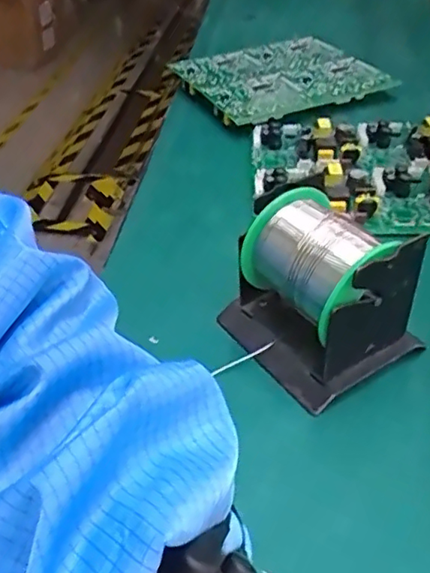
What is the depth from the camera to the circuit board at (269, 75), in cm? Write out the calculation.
Opposite edges: (167, 66), (399, 84)
Physical span parallel to the image plane ≈ 24.4 cm
Apparent span = sqrt((399 - 167)^2 + (84 - 66)^2) = 233 px
Focal length ≈ 600 px
Distance = focal length * physical span / apparent span = 600 * 24.4 / 233 = 62.8 cm
